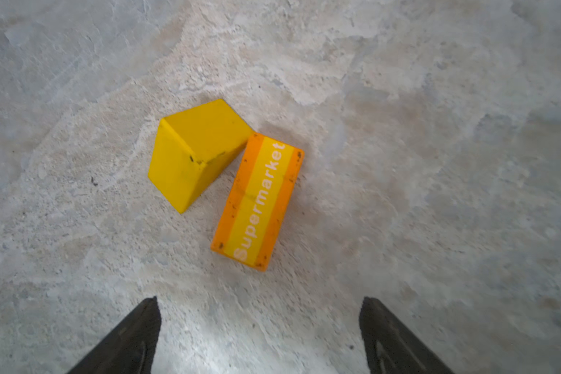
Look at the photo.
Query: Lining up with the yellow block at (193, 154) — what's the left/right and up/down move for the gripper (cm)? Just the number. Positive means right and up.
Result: -2.6, +4.7
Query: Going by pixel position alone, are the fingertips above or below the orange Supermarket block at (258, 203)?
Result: below
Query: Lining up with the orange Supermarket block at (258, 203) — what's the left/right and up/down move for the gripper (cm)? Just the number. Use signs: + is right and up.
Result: +0.1, +2.5
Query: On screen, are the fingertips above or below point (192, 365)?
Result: above
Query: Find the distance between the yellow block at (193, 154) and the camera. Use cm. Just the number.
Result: 10.5
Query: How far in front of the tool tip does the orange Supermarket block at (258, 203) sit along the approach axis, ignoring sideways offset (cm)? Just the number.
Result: 3.4
